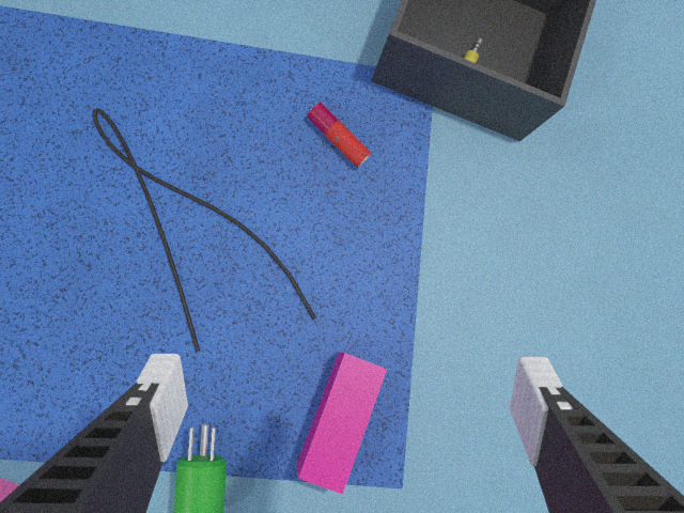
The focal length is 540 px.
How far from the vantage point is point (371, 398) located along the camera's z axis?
12.82 inches

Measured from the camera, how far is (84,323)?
0.340 metres

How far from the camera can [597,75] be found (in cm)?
41.5

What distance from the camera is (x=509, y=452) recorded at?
0.363 metres

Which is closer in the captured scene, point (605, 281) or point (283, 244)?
point (283, 244)

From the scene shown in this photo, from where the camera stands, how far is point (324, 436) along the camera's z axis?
0.319 meters

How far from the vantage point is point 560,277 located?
15.21 inches

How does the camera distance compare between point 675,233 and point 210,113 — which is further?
point 675,233

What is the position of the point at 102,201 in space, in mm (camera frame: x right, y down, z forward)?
(-157, -36, 352)

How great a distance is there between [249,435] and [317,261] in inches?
4.74

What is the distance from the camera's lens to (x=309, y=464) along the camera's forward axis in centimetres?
31.5

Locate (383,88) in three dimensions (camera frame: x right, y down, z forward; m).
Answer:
(0.030, -0.122, 0.389)

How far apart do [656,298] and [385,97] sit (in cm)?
24.6

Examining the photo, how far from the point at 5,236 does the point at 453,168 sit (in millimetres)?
301

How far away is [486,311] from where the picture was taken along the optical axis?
0.375 meters

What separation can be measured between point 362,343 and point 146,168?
0.608 ft

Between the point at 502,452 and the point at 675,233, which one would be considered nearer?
the point at 502,452
